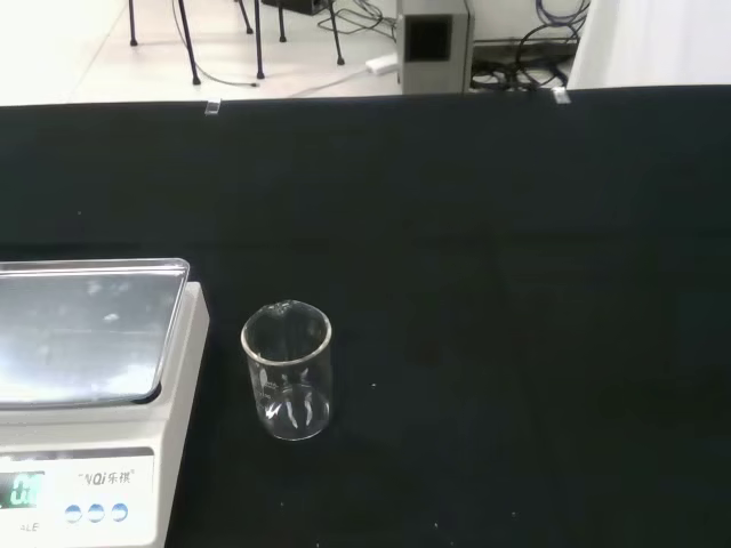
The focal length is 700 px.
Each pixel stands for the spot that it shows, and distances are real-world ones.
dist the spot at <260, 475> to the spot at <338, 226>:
12.6 inches.
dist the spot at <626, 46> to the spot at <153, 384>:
57.4 inches.
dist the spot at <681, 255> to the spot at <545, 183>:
7.0 inches.
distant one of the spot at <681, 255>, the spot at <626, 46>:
The spot at <626, 46>.
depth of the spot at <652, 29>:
59.1 inches.
